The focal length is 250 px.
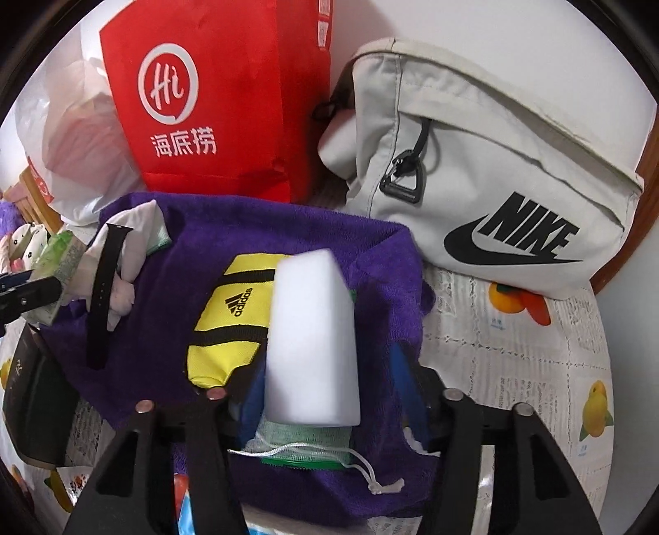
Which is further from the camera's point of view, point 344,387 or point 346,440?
point 346,440

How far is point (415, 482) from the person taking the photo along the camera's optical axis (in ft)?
0.321

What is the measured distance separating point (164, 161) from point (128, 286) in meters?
0.140

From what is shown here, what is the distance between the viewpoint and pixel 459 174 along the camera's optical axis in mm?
151

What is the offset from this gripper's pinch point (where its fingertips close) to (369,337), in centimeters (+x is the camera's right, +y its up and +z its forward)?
(2.0, 0.2, 2.1)

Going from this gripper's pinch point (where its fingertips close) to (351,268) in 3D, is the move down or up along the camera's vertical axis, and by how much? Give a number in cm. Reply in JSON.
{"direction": "up", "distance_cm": 4.6}

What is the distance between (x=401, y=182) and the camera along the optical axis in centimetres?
17.4

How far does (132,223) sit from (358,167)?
0.730 feet

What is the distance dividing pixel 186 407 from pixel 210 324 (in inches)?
3.46

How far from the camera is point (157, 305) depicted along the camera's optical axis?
7.16 inches

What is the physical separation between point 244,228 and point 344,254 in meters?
0.099

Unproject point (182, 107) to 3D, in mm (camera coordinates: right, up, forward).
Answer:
(-134, 152, 154)

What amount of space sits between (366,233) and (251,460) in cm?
18.1

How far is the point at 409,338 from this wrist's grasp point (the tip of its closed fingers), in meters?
0.044

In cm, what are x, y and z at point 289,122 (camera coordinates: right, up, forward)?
(-3.6, 12.6, 17.2)

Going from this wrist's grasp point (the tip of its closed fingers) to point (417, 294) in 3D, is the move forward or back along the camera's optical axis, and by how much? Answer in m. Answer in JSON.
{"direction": "forward", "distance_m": 0.029}

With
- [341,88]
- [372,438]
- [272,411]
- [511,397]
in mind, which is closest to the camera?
[272,411]

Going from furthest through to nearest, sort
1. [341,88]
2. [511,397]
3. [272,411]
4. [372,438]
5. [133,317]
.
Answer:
[341,88] → [133,317] → [511,397] → [372,438] → [272,411]

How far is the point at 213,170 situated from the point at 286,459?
241 mm

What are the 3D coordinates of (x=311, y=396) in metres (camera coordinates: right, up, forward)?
(-0.008, -0.043, 0.086)

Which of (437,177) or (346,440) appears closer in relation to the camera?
(346,440)

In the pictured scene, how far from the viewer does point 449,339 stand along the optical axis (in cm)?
18.2

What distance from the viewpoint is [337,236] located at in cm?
20.8

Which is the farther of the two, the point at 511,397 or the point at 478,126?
the point at 511,397

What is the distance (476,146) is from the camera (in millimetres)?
135

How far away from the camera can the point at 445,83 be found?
0.121 m

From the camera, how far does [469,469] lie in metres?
0.041
